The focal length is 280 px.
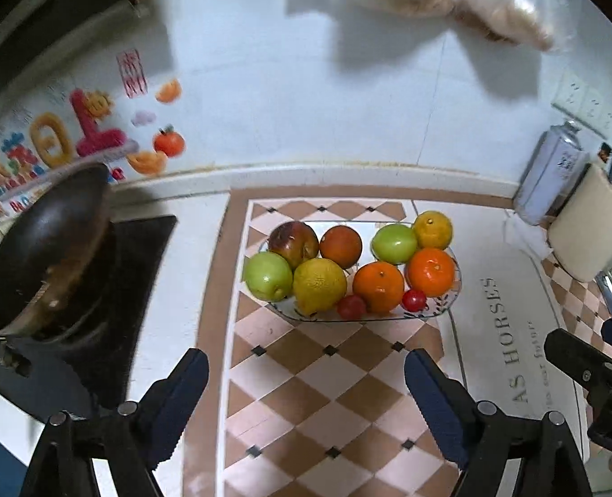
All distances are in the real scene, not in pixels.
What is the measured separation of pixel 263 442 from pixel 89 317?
11.42 inches

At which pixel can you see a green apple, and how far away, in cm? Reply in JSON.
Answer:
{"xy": [268, 276], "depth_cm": 28.0}

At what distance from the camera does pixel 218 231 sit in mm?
420

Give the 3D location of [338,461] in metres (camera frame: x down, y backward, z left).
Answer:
(0.217, -0.218, -0.034)

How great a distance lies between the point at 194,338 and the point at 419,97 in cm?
47.8

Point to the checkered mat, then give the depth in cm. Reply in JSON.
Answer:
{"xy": [312, 400], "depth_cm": 26.3}

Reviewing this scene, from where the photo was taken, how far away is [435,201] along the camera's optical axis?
18.47 inches

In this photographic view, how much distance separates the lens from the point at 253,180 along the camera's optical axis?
48.0 centimetres

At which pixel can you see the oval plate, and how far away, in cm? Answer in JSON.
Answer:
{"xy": [454, 293], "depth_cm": 31.6}

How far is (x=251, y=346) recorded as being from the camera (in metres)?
0.305

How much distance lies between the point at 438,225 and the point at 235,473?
0.378 m

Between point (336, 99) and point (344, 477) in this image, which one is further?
point (336, 99)

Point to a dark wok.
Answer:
(50, 248)

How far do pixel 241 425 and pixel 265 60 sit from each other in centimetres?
46.4

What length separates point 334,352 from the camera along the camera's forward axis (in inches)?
11.78

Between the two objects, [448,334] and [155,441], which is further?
[448,334]

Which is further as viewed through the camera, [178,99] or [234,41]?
[178,99]

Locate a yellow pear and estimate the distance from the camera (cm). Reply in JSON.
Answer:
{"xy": [319, 285], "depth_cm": 28.6}

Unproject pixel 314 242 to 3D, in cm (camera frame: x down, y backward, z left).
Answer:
(-0.7, -33.9, -1.1)

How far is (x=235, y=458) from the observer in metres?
0.219

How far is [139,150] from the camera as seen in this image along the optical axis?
41.6cm

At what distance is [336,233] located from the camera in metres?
0.341
